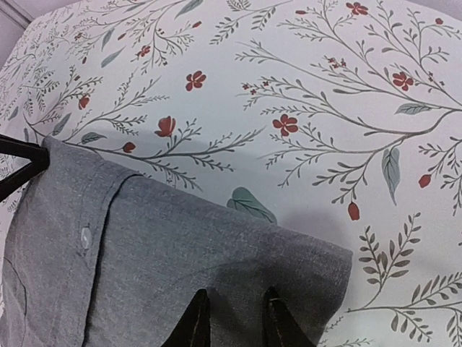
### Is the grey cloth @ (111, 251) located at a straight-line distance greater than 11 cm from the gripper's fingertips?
no

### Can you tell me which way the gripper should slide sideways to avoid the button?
right

